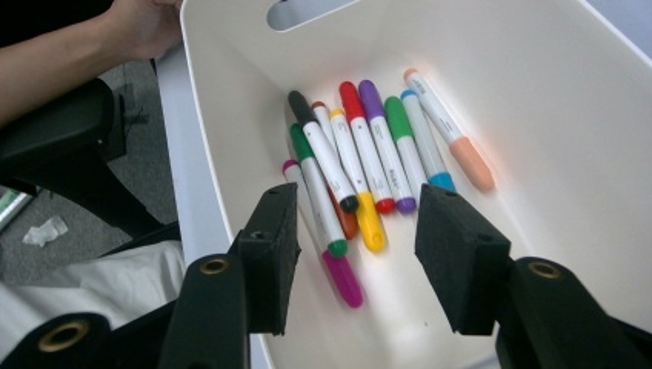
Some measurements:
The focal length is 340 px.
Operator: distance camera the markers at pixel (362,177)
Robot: approx. 27.3 centimetres
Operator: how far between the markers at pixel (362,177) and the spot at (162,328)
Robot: approx. 22.0 centimetres
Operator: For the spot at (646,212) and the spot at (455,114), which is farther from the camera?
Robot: the spot at (455,114)
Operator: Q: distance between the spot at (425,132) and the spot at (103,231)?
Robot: approx. 119.2 centimetres
